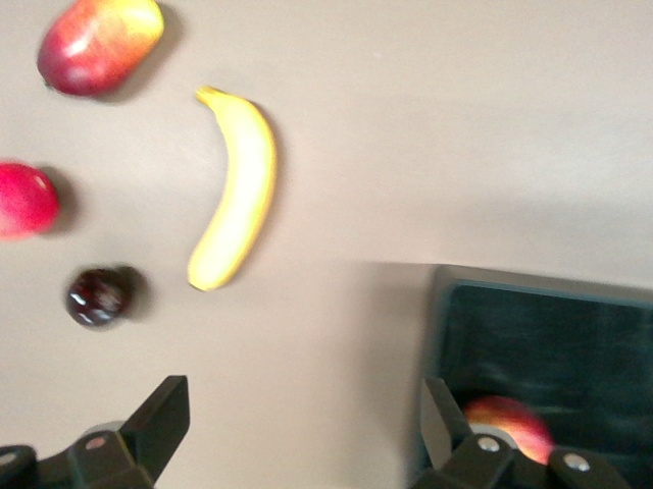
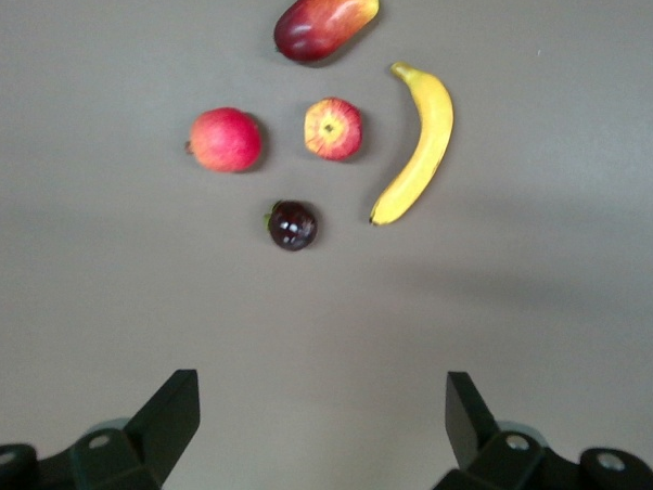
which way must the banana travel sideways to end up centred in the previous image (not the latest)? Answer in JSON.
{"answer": "right"}
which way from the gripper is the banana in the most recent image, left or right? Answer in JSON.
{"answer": "right"}
